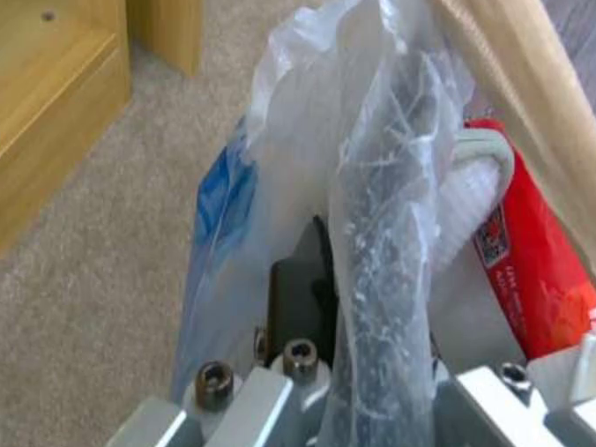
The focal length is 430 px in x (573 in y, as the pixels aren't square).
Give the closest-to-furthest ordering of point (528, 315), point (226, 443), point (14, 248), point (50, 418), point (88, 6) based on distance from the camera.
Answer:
point (226, 443) < point (528, 315) < point (50, 418) < point (14, 248) < point (88, 6)

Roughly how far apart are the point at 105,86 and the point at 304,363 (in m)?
0.518

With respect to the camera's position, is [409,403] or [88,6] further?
[88,6]

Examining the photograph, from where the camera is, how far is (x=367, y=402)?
8.8 cm

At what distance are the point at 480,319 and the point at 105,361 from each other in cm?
38.2

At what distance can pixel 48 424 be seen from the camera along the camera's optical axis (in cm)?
39.3

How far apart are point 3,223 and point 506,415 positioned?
1.643 ft

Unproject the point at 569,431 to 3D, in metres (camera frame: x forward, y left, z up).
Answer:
(0.080, -0.051, -0.030)

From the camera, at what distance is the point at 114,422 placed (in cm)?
40.8

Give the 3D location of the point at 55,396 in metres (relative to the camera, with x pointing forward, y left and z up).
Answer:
(0.406, 0.234, -0.125)

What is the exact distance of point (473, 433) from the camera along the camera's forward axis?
82 mm

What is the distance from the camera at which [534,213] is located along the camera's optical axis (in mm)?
162

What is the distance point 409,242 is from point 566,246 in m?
0.100

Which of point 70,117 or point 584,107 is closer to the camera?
point 584,107

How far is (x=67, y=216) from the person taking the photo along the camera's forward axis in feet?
1.616

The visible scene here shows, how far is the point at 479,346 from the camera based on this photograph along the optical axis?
17.4cm

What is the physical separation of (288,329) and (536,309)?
10.5 cm

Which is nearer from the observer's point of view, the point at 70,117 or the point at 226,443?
the point at 226,443

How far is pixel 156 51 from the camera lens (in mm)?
642

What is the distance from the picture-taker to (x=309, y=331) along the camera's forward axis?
10.9cm

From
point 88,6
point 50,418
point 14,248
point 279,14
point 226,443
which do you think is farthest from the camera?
point 279,14

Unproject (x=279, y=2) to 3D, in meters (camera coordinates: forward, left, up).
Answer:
(0.776, 0.034, 0.292)

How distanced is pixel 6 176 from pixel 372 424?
0.461 m
